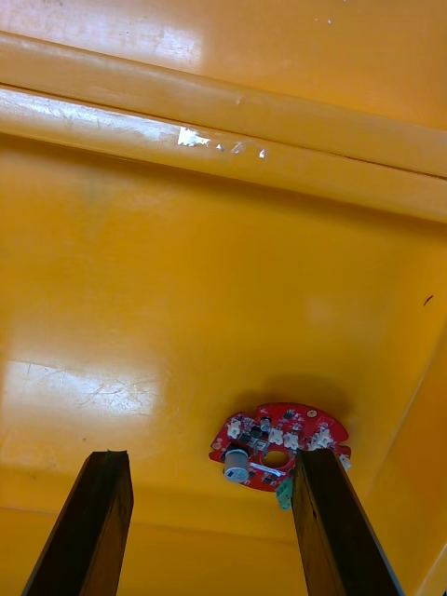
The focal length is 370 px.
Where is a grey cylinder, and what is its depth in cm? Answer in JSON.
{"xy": [237, 464], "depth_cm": 23.7}
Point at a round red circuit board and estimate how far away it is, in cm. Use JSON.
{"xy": [281, 429], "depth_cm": 23.6}
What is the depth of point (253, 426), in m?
0.236
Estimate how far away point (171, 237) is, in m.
0.204
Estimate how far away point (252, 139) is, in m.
0.129
